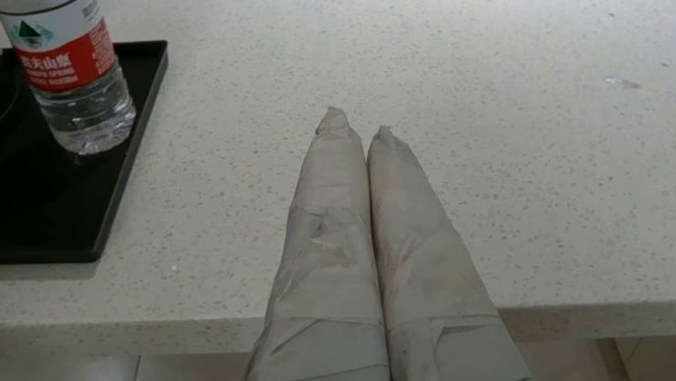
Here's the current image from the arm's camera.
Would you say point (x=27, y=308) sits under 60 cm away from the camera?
yes
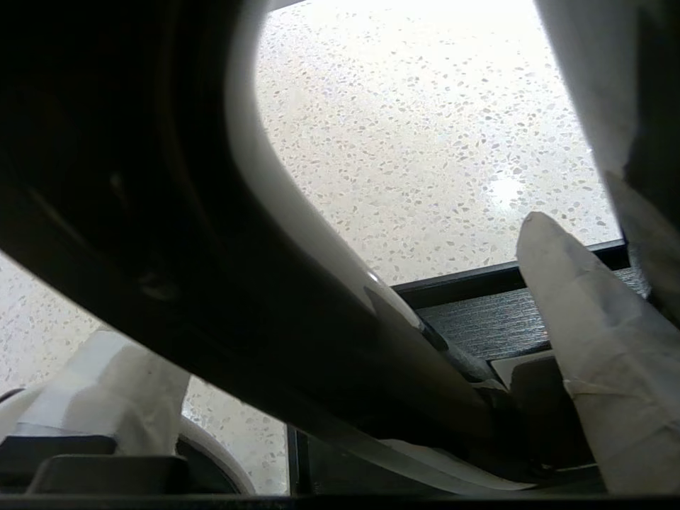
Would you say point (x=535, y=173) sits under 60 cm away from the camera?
yes
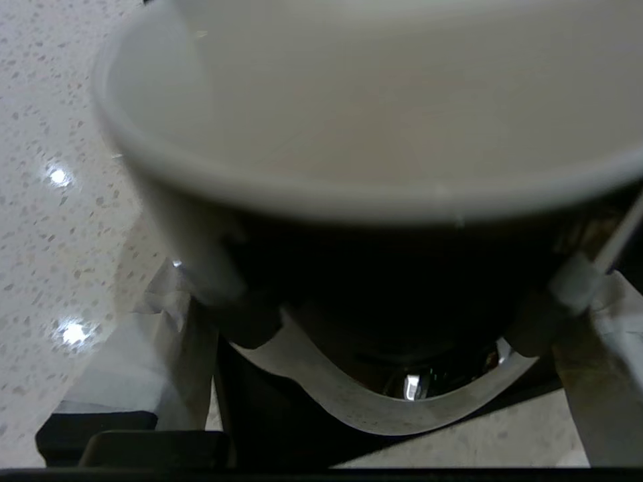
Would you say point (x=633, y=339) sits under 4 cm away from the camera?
no
